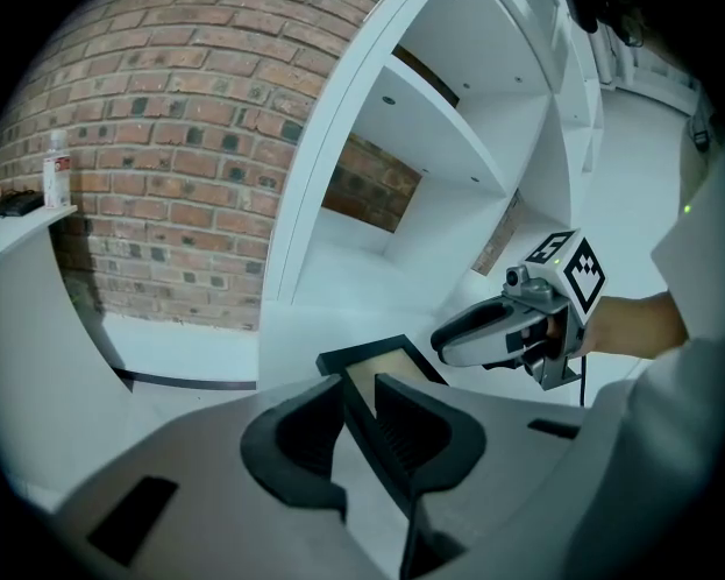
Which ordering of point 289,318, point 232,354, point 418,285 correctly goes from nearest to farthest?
1. point 289,318
2. point 418,285
3. point 232,354

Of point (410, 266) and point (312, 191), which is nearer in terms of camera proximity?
point (312, 191)

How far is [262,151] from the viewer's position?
291 mm

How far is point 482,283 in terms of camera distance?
2.685 ft

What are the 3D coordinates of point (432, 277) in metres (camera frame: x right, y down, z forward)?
(0.141, -0.025, 0.341)

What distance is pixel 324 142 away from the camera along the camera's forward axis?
110 millimetres

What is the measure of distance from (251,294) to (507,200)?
64.9 centimetres

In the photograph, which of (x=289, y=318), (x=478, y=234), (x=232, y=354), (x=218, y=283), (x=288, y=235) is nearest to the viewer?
(x=288, y=235)

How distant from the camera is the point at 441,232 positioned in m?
0.327

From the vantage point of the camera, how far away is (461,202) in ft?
0.950

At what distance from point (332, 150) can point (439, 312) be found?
32.6 centimetres

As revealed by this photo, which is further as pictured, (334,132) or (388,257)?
(388,257)

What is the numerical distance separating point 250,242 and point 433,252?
0.438 m

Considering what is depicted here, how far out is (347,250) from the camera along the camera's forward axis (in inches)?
15.44

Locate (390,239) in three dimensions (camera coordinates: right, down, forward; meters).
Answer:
(0.076, -0.137, 0.462)

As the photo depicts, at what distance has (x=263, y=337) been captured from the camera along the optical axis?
14.1 centimetres

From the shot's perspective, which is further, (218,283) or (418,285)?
(218,283)

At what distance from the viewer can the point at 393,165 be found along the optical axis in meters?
0.423

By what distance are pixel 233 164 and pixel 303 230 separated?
343 mm

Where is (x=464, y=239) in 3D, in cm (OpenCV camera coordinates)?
(18.5, -9.1, 28.5)

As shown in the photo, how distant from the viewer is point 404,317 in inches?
10.57

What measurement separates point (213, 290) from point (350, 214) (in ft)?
1.501

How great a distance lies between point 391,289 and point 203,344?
26.45 inches
